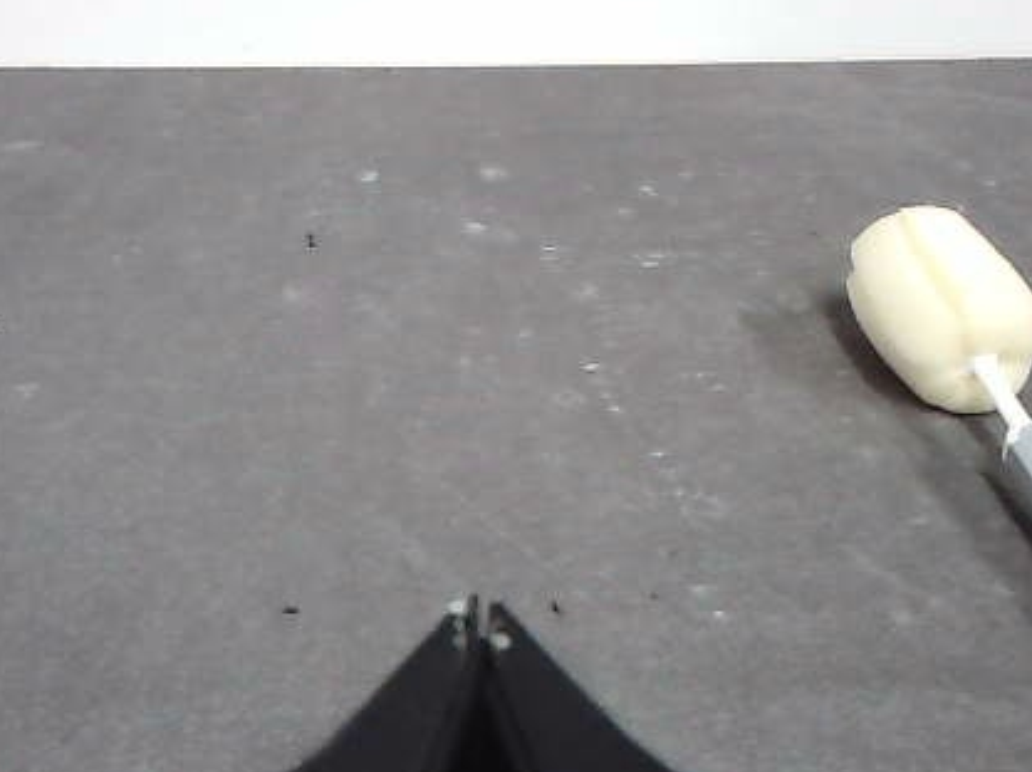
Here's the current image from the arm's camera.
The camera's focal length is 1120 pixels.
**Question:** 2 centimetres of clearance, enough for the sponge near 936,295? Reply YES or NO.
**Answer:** NO.

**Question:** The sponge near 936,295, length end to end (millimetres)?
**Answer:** 80 millimetres.

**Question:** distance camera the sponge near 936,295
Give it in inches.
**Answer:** 15.2 inches.

